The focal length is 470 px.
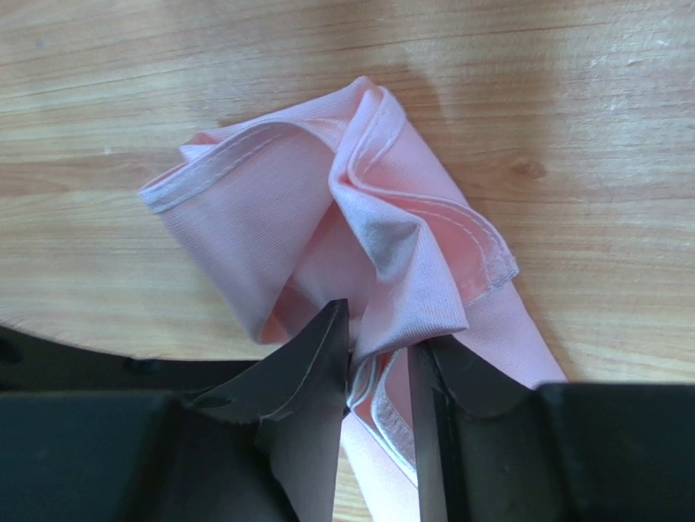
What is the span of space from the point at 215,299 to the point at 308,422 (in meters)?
0.125

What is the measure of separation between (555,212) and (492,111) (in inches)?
1.37

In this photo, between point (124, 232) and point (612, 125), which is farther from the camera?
point (124, 232)

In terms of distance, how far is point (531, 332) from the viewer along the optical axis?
0.493 feet

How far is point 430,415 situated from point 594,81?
9.1cm

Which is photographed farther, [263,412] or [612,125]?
[612,125]

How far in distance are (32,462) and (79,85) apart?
0.549 ft

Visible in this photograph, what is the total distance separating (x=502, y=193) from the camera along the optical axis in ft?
0.441

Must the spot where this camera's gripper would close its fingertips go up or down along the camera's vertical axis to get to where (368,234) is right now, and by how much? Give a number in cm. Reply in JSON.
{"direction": "up", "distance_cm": 2.4}

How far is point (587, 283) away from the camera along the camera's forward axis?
13.9cm

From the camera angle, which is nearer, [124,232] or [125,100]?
[125,100]

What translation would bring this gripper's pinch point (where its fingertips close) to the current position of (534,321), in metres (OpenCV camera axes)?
(0.053, 0.004, 0.003)

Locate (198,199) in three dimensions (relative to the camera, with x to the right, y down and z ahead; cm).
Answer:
(-4.3, -1.8, 14.0)

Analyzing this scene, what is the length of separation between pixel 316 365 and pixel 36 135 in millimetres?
158

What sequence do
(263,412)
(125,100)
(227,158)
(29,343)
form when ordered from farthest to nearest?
(125,100) > (227,158) > (29,343) > (263,412)

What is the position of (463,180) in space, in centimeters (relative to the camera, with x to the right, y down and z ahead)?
(3.5, -2.4, 13.7)

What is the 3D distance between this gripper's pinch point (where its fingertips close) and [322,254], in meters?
0.026

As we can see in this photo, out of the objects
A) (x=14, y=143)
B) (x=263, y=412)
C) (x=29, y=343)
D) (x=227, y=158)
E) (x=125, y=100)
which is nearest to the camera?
(x=263, y=412)

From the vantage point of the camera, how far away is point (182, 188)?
0.139 metres

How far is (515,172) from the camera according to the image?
5.13 inches

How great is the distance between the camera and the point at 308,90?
0.139 metres

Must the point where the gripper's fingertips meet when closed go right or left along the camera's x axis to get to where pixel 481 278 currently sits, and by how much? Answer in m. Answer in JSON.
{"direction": "right", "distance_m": 0.028}

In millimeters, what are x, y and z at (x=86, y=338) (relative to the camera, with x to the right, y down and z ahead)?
(-129, 38, 240)

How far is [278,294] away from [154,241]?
69mm

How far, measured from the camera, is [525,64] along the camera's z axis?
0.116 m

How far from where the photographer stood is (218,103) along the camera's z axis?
15.1cm

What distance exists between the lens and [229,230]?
14.2cm
